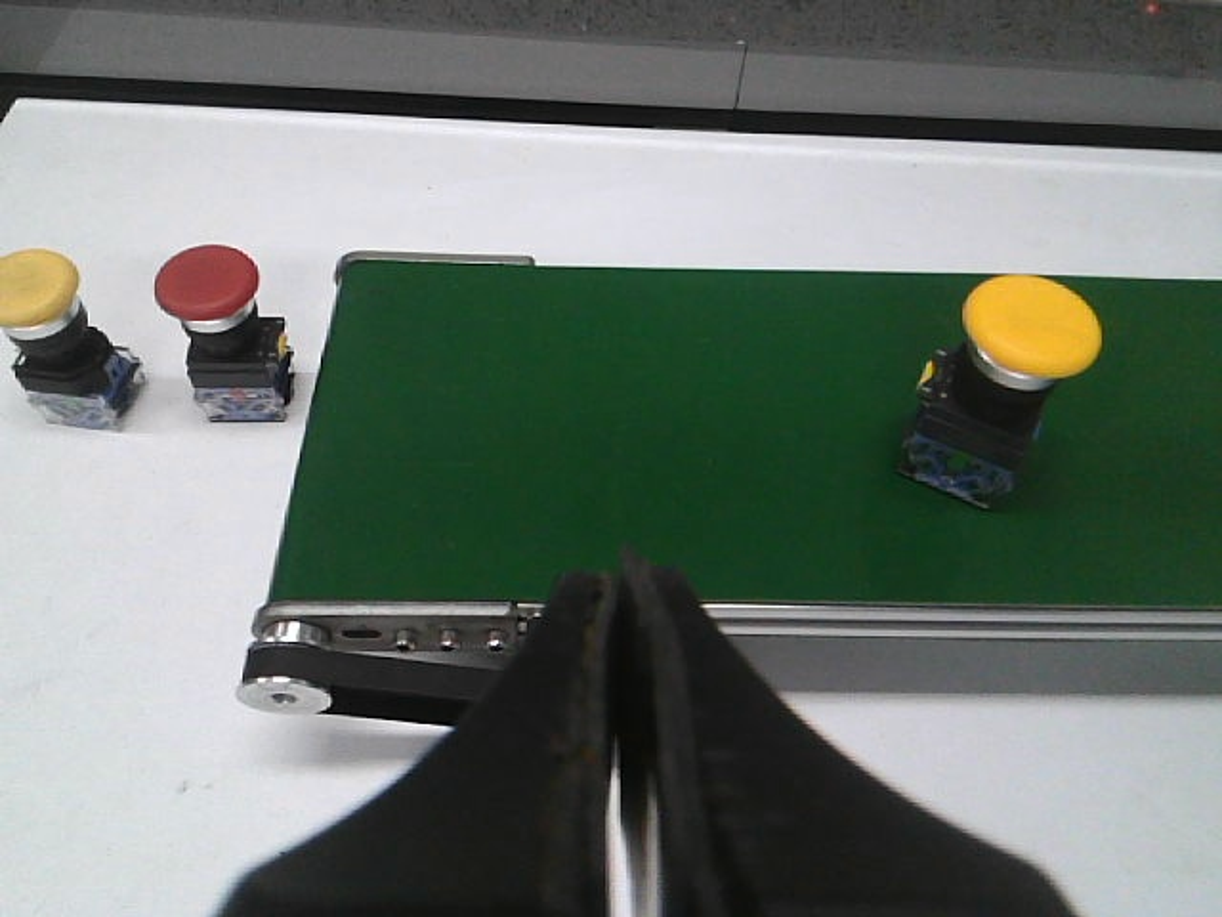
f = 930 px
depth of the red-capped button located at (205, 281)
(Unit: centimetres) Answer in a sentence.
The z-distance from the camera to the red-capped button located at (205, 281) is 36.1 centimetres.
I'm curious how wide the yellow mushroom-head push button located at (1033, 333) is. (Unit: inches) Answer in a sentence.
To grasp the yellow mushroom-head push button located at (1033, 333), the gripper must open about 1.5 inches.
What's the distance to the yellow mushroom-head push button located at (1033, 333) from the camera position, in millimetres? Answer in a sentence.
The z-distance from the camera to the yellow mushroom-head push button located at (1033, 333) is 277 millimetres.
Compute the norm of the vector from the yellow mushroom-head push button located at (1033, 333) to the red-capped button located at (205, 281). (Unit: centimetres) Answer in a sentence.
The distance from the yellow mushroom-head push button located at (1033, 333) to the red-capped button located at (205, 281) is 29.3 centimetres.
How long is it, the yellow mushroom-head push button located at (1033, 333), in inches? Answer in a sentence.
The true length of the yellow mushroom-head push button located at (1033, 333), not its pixel size, is 3.0 inches.
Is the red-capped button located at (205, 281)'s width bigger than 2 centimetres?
Yes
